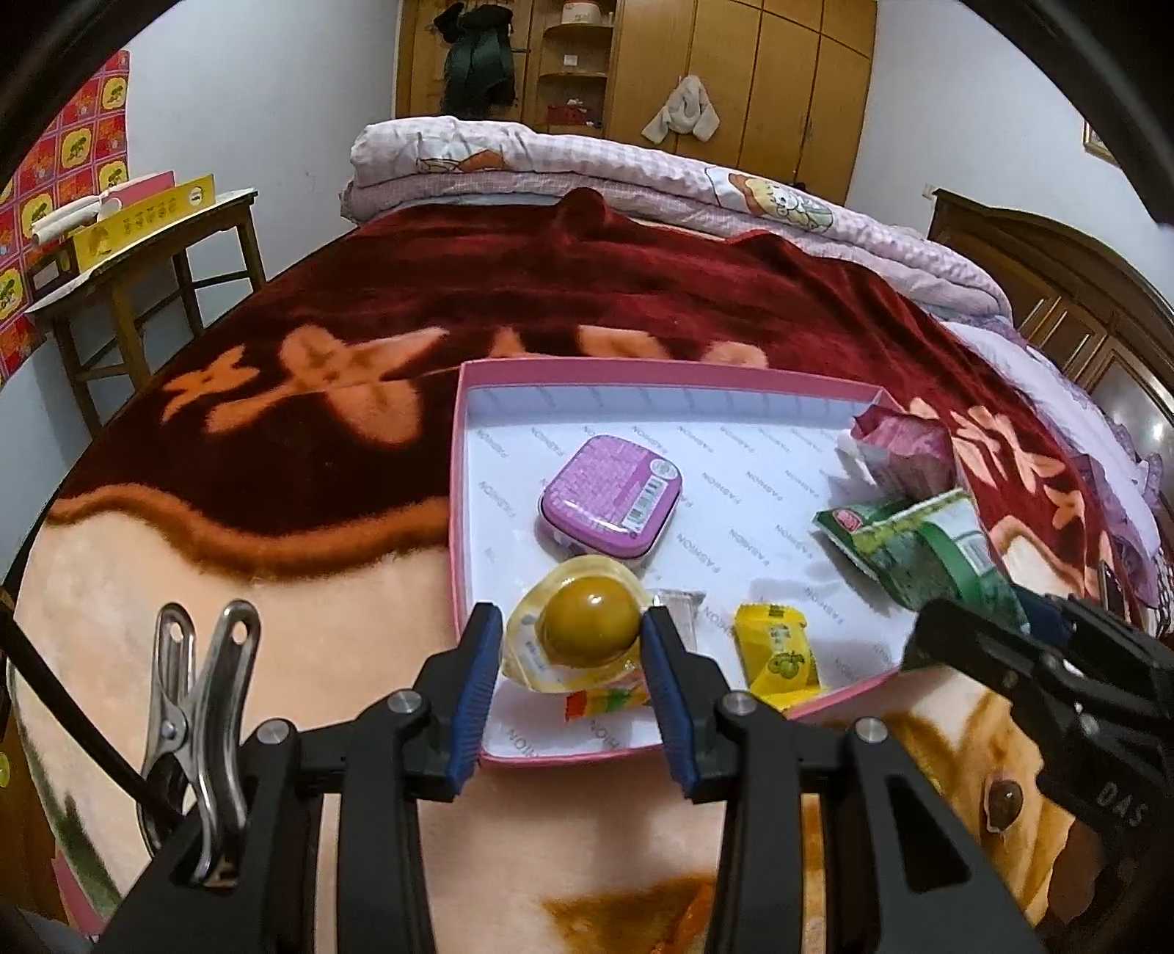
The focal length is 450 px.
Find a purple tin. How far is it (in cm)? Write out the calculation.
Position in the image: (610, 497)
Edge pixels: (558, 473), (665, 527)
Size in pixels = sqrt((665 - 558)**2 + (527 - 473)**2) = 120 px
Actual size ~ 4.7 cm
Distance = focal length * actual size / size in pixels = 450 * 4.7 / 120 = 17.6 cm
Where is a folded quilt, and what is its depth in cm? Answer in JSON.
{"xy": [662, 177], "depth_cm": 74.6}
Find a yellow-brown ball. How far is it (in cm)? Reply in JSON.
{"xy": [581, 632], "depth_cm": 11.2}
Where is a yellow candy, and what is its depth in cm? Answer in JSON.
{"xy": [779, 658], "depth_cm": 13.5}
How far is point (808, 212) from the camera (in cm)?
78.1
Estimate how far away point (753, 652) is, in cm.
14.6
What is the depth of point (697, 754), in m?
0.067
